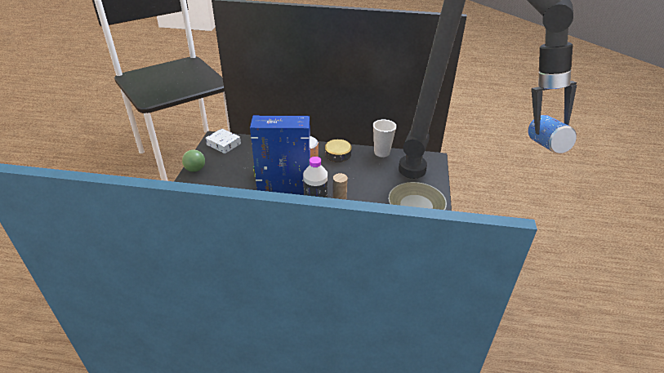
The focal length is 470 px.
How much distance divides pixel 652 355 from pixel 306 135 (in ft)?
4.84

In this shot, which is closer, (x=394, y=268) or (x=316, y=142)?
(x=394, y=268)

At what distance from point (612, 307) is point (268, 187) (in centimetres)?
144.3

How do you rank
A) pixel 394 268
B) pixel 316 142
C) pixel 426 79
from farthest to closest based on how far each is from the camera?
pixel 316 142
pixel 426 79
pixel 394 268

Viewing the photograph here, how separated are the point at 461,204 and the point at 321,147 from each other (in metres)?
1.02

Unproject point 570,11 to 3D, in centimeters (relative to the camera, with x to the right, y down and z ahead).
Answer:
(53.5, -39.4, 105.0)

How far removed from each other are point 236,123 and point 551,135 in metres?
1.16

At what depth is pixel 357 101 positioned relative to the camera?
5.611ft

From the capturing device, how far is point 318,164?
4.001 feet

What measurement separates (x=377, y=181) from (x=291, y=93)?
0.55 meters

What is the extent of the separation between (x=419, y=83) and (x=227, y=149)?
695mm

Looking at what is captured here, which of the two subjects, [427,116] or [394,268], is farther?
[427,116]

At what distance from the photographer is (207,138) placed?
4.983 feet

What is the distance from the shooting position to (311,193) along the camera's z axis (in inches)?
49.39

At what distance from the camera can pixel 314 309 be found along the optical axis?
0.80 meters

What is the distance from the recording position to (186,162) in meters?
1.38

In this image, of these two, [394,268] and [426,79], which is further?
[426,79]

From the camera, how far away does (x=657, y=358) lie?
164.8cm

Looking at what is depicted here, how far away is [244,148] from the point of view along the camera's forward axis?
1.53 metres

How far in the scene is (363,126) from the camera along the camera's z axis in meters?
1.77

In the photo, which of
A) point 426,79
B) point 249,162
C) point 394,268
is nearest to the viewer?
point 394,268

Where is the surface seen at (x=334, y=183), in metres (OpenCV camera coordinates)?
(0.007, -0.009, 1.290)

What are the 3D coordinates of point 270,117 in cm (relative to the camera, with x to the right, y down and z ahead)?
(-16.2, -18.3, 124.0)
